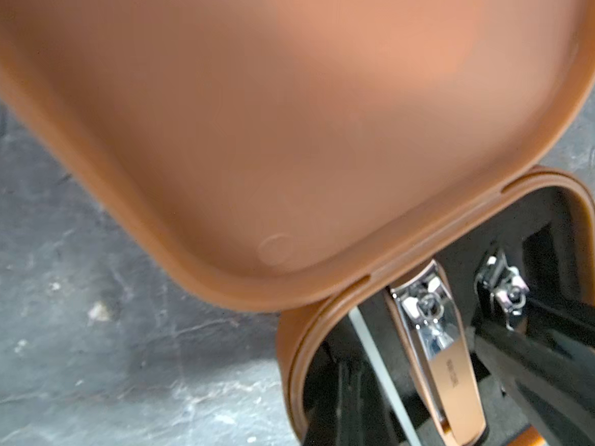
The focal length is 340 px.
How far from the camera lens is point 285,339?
9.7 centimetres

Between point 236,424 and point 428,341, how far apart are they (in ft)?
0.207

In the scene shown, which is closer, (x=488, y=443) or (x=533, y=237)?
(x=533, y=237)

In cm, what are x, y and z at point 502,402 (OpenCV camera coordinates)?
(7.7, 6.3, 12.5)

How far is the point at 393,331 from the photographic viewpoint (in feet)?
0.323

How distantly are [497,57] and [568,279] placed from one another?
8.4 centimetres

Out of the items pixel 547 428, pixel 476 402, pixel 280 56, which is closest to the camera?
pixel 280 56

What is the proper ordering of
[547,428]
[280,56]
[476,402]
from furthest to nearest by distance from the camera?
[476,402] > [547,428] > [280,56]

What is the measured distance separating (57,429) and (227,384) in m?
0.041

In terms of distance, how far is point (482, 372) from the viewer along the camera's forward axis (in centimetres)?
11.8

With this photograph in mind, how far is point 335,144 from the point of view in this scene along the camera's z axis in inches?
3.19

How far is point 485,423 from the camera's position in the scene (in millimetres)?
124

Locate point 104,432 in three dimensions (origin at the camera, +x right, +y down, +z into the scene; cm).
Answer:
(-5.0, 5.1, 10.4)

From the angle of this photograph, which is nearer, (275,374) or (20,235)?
(20,235)

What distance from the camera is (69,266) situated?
0.087 meters

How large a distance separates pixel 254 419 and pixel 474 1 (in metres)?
0.126

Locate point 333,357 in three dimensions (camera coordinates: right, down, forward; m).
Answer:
(0.011, 0.034, 0.097)

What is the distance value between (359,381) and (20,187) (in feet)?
0.278

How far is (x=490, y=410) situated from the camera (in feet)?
0.406

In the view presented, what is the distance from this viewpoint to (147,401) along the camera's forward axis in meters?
0.103

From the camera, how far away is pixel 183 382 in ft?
0.341

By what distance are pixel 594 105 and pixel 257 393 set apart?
0.473ft
